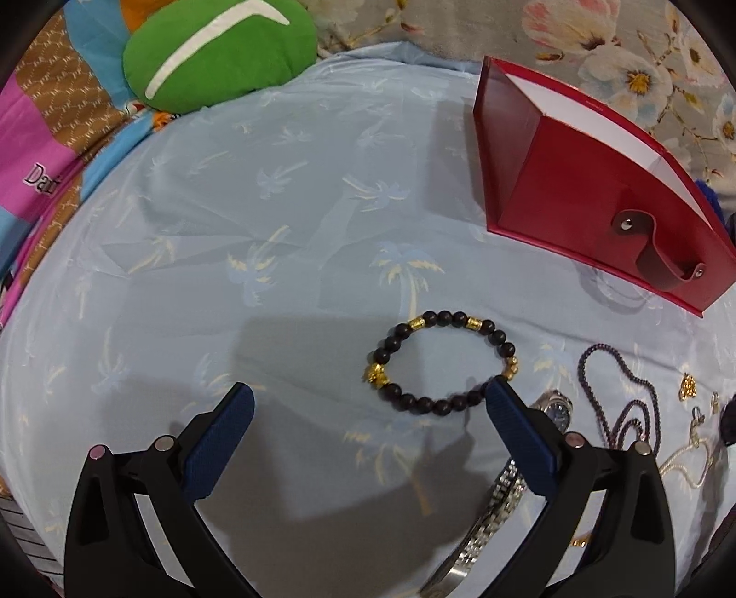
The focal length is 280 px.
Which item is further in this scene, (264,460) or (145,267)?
(145,267)

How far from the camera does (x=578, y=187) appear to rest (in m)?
0.13

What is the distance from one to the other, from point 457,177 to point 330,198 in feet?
0.36

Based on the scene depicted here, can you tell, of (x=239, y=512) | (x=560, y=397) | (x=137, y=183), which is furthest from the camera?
(x=137, y=183)

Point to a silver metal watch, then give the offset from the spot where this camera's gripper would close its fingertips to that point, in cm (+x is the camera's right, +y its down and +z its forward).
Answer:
(502,488), offset (6.4, 5.5, -3.0)

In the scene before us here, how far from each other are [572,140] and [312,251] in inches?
6.70

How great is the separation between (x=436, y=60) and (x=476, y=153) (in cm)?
33.0

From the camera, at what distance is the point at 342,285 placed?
15.6 cm

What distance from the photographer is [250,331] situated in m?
0.14

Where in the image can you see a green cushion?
(216, 51)

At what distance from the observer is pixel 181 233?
0.17 metres

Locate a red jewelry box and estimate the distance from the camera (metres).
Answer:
[594,184], 0.124 metres

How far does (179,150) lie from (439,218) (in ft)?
1.00

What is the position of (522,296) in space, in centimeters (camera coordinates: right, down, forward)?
(9.6, -0.2, 15.6)

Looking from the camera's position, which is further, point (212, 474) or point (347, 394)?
point (347, 394)

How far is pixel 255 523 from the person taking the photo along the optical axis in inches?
3.56

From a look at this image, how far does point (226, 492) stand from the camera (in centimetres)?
9.7

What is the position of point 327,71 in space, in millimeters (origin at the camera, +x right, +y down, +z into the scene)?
(-68, -385, 360)

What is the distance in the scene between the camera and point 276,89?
13.45 inches

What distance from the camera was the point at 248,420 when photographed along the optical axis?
10.1cm
